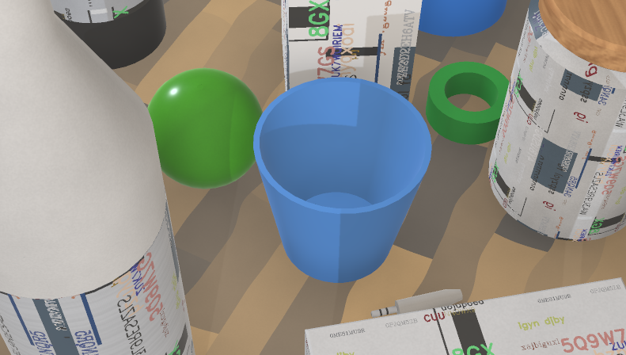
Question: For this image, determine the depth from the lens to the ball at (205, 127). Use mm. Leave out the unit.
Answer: 487

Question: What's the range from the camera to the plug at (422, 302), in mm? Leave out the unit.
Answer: 483

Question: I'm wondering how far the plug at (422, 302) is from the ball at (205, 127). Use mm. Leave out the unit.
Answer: 144

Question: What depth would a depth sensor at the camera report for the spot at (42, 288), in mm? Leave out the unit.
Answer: 313

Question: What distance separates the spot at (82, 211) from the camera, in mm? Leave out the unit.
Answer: 291

